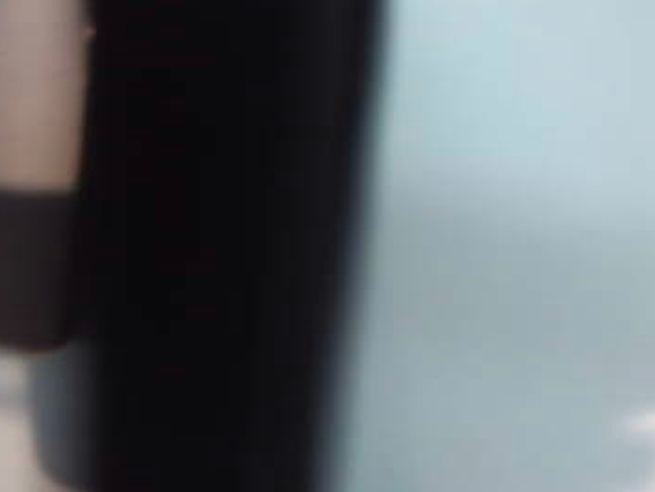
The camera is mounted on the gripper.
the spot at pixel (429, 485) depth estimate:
12.9 centimeters
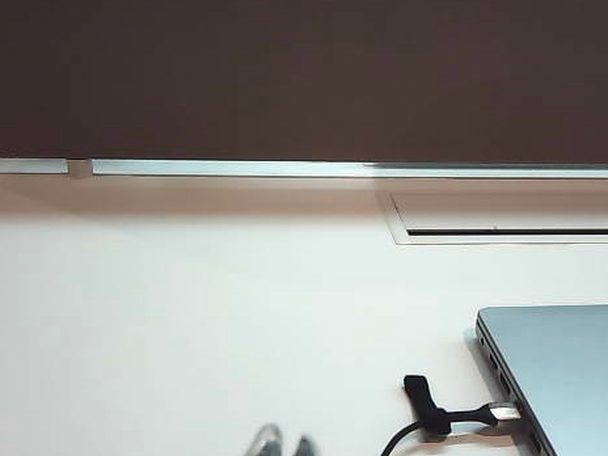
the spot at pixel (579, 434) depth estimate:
28.9 centimeters
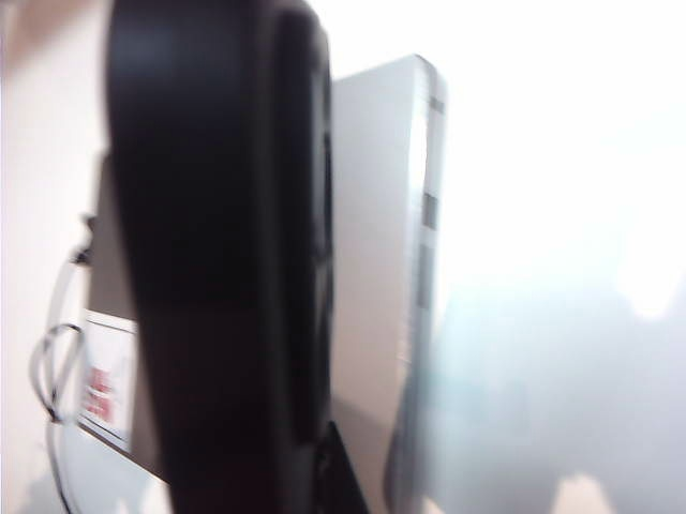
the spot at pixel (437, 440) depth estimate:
19.5 centimeters
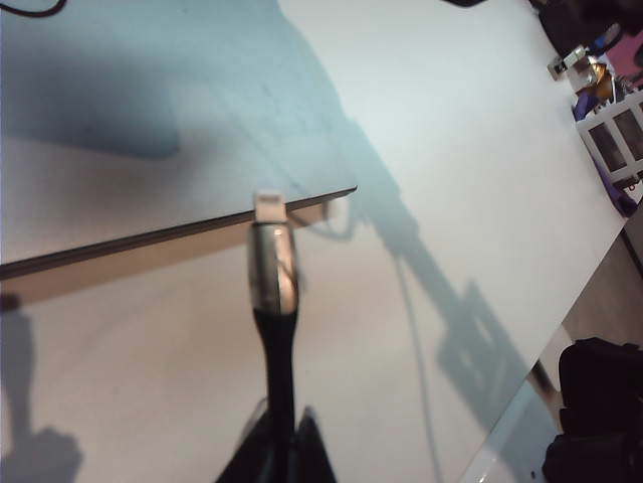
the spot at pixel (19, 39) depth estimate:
16.9 centimeters
